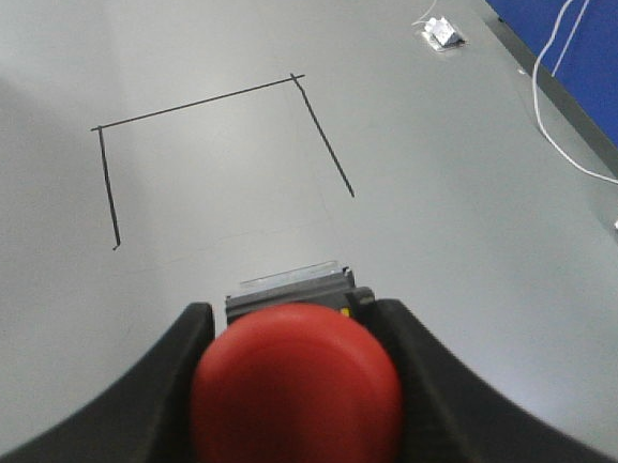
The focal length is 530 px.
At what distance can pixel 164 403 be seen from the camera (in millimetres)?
78

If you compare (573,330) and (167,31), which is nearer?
(573,330)

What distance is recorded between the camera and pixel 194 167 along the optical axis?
1.502 meters

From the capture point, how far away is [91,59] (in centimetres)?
176.5

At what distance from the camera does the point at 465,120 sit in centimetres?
155.6

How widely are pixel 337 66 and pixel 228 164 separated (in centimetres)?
50.8

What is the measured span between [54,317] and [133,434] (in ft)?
4.465

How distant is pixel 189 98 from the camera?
1647mm

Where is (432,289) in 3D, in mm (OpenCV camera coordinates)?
(295, 138, 1286)

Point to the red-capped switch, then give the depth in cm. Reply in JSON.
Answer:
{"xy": [295, 389], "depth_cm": 10.2}

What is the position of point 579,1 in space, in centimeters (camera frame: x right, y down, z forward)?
(68.1, -58.0, 132.7)

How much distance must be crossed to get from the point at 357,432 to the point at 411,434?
0.013m

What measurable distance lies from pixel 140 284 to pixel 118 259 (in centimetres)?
10.3

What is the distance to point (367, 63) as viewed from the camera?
1.697 meters

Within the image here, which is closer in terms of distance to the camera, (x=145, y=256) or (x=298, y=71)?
(x=145, y=256)

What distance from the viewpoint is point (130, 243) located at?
1.380 m

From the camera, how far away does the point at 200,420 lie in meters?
0.096

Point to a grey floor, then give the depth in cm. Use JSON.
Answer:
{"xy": [448, 240], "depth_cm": 135.3}

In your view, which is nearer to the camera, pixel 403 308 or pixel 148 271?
pixel 403 308
